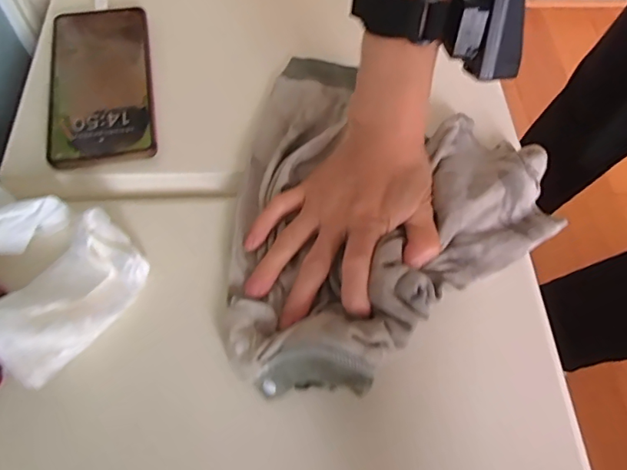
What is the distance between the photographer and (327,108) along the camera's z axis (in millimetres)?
394

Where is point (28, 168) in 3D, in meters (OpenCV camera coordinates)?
(-0.210, -0.049, 0.367)

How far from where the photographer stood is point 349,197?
1.075 feet

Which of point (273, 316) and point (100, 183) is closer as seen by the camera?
point (273, 316)

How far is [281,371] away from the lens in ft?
0.936

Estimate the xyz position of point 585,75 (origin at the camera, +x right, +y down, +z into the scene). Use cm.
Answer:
(31.5, -18.4, 57.4)

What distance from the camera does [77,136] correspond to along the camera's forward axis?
1.209 feet

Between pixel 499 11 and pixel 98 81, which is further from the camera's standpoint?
pixel 98 81

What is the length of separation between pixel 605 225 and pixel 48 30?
104.2 centimetres

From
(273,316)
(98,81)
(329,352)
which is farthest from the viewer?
(98,81)

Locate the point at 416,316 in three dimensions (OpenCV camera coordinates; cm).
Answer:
(6.1, 4.8, 29.4)

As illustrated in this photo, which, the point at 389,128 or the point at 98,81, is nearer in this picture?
the point at 389,128

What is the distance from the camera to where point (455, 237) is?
33.8 centimetres

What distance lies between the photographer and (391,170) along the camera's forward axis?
1.086 feet

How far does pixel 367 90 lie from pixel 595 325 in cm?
36.0

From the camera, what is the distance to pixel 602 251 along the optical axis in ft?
3.336

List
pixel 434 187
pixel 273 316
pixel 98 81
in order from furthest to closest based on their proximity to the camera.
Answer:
pixel 98 81
pixel 434 187
pixel 273 316

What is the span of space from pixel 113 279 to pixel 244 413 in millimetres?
160

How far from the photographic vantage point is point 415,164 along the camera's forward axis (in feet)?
1.101

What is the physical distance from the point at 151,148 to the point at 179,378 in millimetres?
186

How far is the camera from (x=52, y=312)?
28.3cm

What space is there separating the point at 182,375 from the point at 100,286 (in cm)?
13.4

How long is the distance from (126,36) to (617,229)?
3.262 feet
